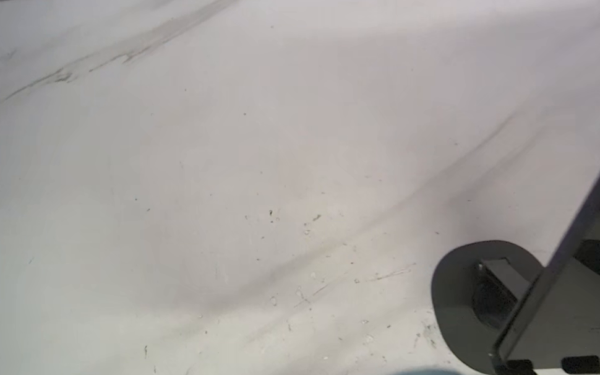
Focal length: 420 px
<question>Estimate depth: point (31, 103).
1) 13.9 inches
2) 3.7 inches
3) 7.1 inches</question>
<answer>1) 13.9 inches</answer>
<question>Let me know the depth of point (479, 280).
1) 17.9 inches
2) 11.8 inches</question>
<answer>2) 11.8 inches</answer>
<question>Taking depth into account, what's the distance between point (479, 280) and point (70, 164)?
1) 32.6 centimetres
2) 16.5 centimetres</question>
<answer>1) 32.6 centimetres</answer>
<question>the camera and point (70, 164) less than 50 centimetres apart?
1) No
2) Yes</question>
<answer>2) Yes</answer>
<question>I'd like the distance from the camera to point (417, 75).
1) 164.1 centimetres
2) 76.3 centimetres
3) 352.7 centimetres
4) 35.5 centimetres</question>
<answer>4) 35.5 centimetres</answer>
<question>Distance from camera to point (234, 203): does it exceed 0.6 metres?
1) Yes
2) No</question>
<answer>2) No</answer>
